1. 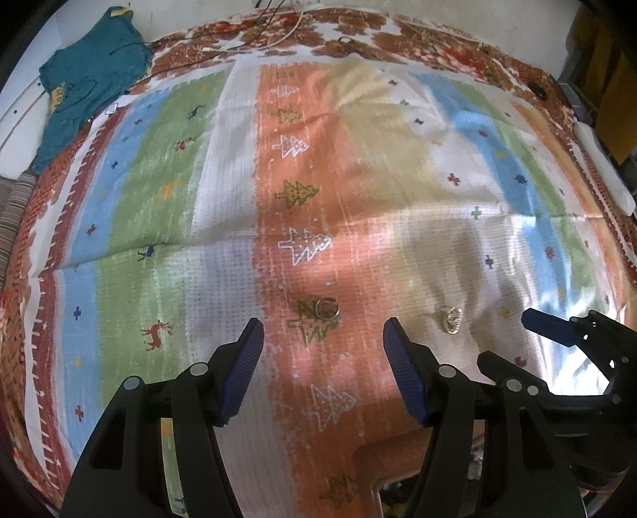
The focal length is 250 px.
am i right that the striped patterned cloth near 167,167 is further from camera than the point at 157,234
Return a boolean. True
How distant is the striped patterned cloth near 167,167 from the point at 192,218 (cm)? 10.0
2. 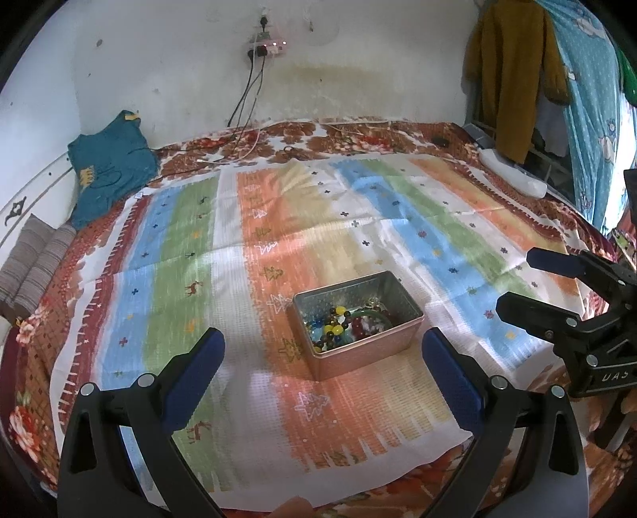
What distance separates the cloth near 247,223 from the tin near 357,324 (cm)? 32.9
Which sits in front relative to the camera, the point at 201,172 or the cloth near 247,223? cloth near 247,223
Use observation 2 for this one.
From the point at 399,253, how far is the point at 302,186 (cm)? 34.0
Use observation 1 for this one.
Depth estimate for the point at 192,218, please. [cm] 21.1
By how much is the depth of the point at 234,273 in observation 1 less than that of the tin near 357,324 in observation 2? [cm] 14.5
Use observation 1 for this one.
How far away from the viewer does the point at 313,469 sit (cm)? 13.6
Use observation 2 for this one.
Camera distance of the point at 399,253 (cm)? 45.3
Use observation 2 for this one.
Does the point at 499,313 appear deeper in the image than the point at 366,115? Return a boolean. False
